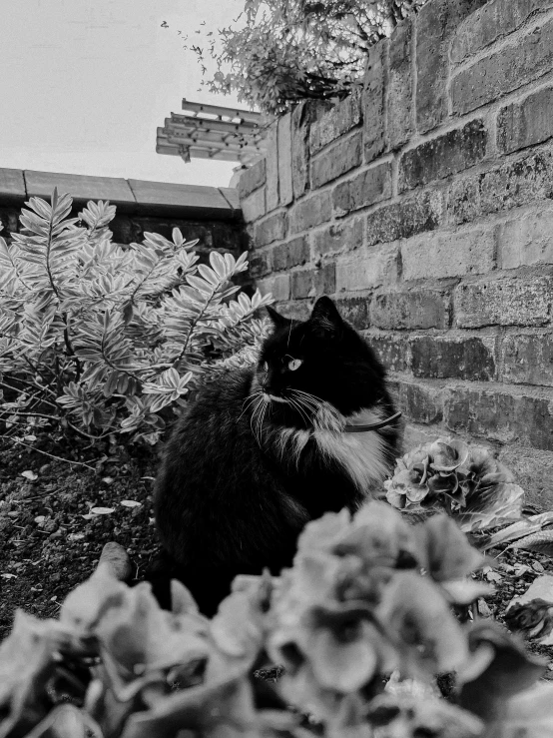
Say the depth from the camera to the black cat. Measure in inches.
About 38.0in
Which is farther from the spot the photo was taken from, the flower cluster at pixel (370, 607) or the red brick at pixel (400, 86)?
The red brick
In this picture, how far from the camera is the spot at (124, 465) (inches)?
About 51.9in
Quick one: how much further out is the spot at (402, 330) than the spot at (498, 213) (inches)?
About 8.9in
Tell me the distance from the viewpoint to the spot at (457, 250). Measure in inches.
About 44.9in
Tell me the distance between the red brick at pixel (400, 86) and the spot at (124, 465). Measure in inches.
About 30.2in
